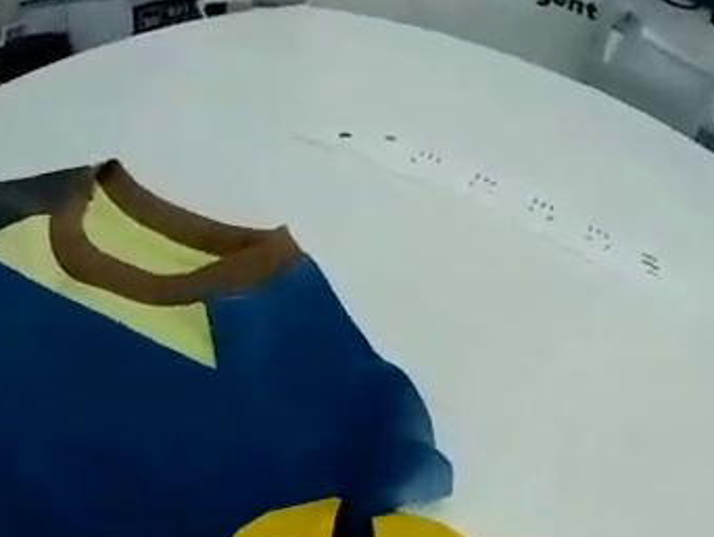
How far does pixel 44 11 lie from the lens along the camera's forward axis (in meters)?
1.681

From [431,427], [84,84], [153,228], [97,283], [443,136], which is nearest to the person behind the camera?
[431,427]

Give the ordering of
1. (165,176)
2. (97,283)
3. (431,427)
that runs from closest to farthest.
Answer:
(431,427) → (97,283) → (165,176)

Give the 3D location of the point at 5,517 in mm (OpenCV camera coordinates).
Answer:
(-106, 72, 84)

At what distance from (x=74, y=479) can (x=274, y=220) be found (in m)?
0.151

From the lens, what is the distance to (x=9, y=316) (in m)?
0.139

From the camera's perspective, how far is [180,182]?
9.19 inches

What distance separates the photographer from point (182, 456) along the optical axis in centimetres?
11.4

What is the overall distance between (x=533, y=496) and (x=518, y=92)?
497mm

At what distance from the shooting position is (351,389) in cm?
14.1

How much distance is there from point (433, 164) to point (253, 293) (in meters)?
0.172

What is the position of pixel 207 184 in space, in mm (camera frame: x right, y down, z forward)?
(-83, -48, 235)

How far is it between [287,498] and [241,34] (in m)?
0.617

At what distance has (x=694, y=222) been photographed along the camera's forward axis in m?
0.318

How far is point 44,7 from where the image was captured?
5.454 feet

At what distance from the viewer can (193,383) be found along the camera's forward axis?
0.441 ft

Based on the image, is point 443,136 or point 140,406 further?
point 443,136

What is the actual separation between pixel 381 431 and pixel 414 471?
0.018 metres

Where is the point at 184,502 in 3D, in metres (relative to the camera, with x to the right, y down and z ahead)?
(-0.048, 0.064, 0.103)

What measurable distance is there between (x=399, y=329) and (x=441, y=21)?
248.0cm

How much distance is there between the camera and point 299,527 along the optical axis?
0.087 metres

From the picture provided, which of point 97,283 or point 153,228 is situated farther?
point 153,228

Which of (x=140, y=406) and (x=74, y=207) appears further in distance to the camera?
(x=74, y=207)
